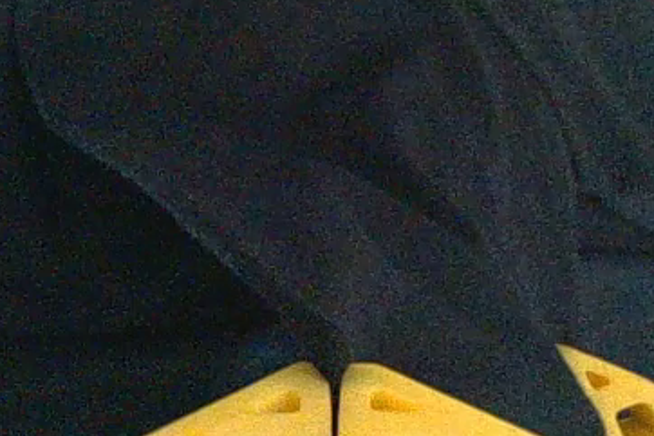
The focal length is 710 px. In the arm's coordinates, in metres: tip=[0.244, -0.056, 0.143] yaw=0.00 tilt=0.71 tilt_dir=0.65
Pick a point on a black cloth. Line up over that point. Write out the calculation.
Black cloth: at (199, 67)
Going straight down, the gripper lands at: (80, 249)
Gap right in the picture ≈ 0.034 m
Gap up in the picture ≈ 0.051 m
Picture right, in the arm's axes = (cos(yaw), sin(yaw)) = (cos(0.00), sin(0.00)) = (1.000, 0.000)
Picture up, in the arm's axes = (-sin(yaw), cos(yaw)) = (0.000, 1.000)
Move = gap right · picture right + gap up · picture up = 0.034 · (1.000, 0.000) + 0.051 · (0.000, 1.000) = (0.034, 0.051) m
Target = tip + move = (0.244, -0.056) + (0.034, 0.051) = (0.278, -0.005) m
Distance to move = √(0.034² + 0.051²) = 0.061 m
Lined up before moving (within 0.02 m)? 0.061 ≥ 0.02, so no
